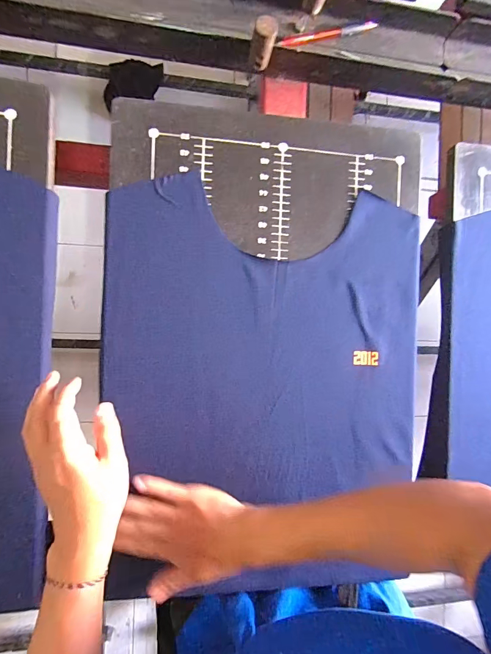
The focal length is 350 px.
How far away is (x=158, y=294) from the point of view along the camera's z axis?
1.404 ft

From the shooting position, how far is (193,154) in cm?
42.8

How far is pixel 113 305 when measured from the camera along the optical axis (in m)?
0.41

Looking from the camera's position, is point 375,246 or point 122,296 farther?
point 375,246

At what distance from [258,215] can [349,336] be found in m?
0.20

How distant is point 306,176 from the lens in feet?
1.47

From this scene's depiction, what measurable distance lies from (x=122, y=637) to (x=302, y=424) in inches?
52.64

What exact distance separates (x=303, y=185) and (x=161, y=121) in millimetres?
190

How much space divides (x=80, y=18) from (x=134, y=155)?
0.16m

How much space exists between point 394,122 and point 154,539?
751 millimetres

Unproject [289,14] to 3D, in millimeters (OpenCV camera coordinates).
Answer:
(56, -399, 447)

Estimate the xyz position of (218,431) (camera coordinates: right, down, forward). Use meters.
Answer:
(-0.033, 0.131, 0.436)

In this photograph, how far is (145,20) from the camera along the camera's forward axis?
42.0 cm

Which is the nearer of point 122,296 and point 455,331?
point 122,296

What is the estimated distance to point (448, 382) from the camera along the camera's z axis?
0.49 m

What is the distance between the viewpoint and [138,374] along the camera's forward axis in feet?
1.38

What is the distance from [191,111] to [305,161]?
0.15 metres

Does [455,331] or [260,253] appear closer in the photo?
[260,253]

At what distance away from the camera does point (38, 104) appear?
1.297 feet

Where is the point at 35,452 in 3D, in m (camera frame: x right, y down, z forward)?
(-0.196, 0.117, 0.326)

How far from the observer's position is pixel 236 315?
438mm
